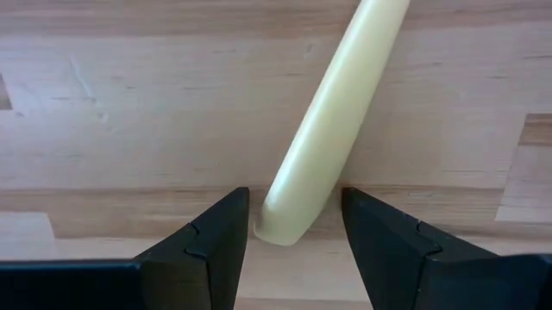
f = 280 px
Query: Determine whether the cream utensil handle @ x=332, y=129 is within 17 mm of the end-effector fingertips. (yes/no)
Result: no
